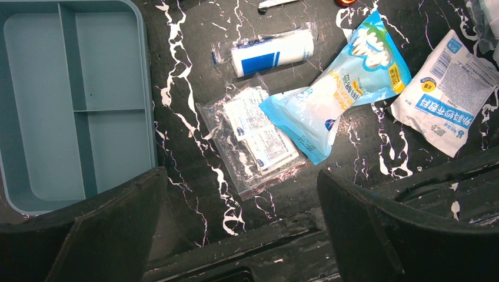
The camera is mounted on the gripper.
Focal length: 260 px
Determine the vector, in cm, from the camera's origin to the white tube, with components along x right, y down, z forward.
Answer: (2.9, -9.1, 25.4)
